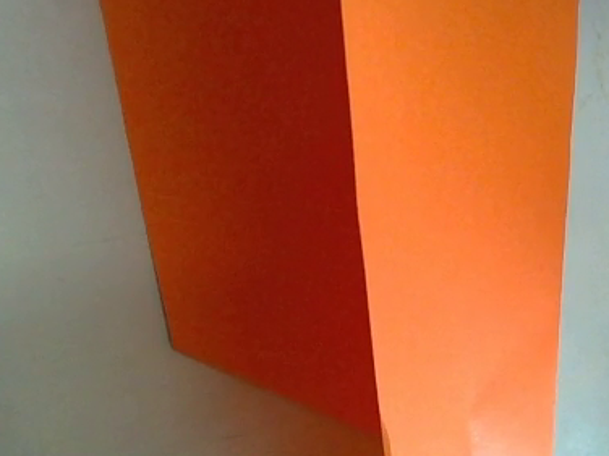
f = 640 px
The real-world distance between pixel 334,128 and pixel 379,353 is approximately 31 millimeters.
Measured point to point, pixel 583,107 and pixel 287,8 are 102 millimeters apart.
The distance between the camera and pixel 379,353 comes out to 84 millimeters.
In this image, the depth of pixel 334,128 is roughly 74 millimeters.
Of pixel 349,96 and pixel 234,312, the one in front from the camera's view is pixel 349,96.
